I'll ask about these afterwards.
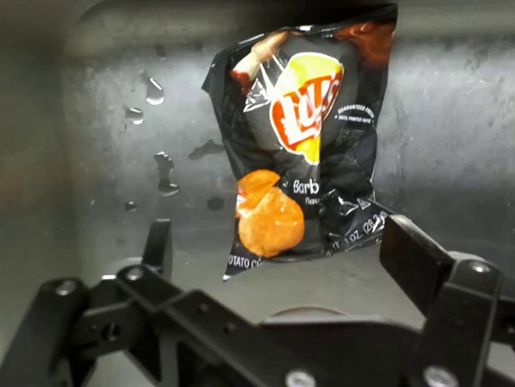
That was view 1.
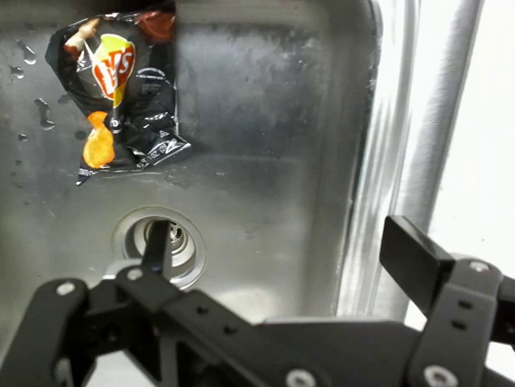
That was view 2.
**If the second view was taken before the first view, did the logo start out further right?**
no

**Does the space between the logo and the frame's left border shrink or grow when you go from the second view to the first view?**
grow

